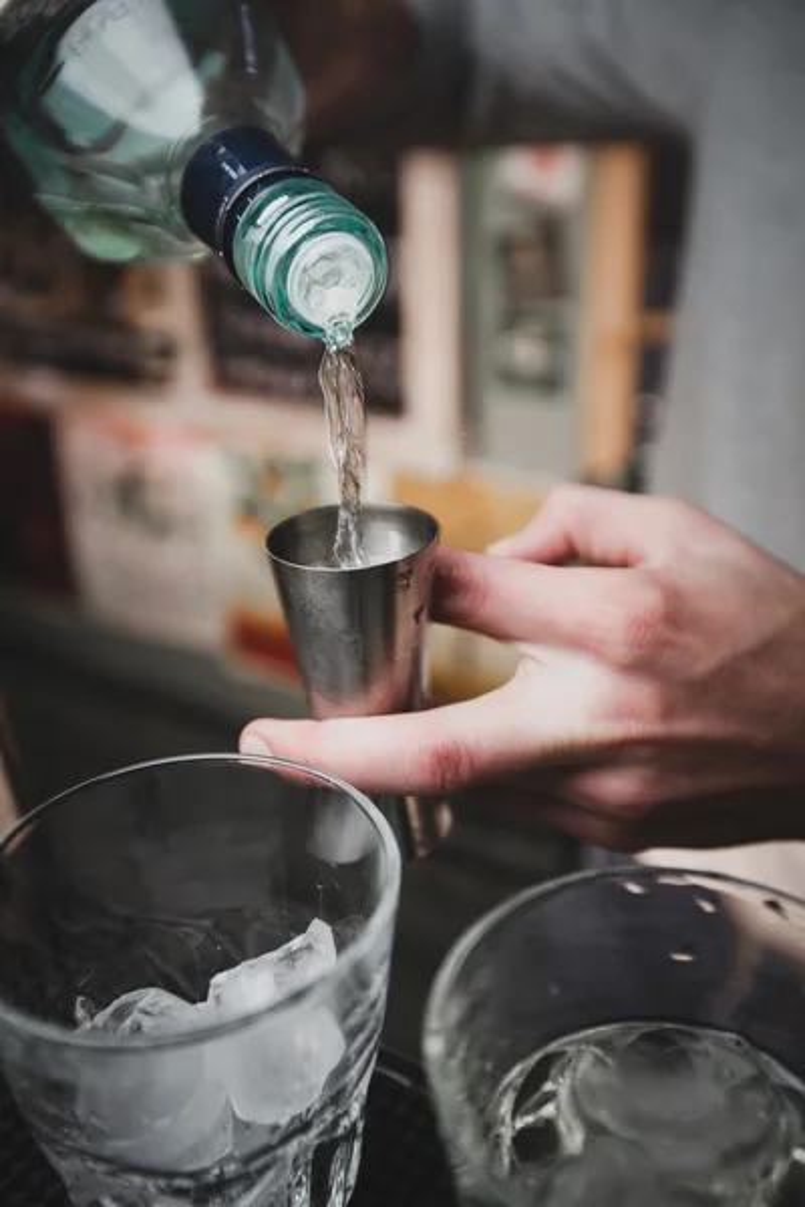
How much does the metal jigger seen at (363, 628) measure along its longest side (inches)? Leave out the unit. 3.1
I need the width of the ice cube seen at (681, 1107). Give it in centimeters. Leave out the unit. 3.1
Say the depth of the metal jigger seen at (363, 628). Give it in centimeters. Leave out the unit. 36.3
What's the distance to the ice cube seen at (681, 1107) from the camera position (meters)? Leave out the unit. 0.347
